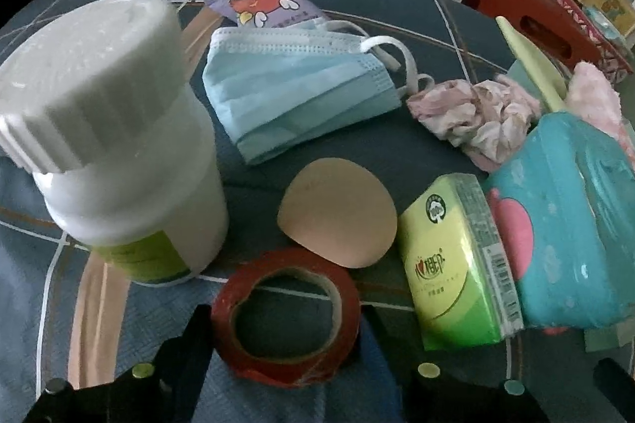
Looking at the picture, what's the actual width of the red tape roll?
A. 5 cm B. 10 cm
A
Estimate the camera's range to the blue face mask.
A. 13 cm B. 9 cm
A
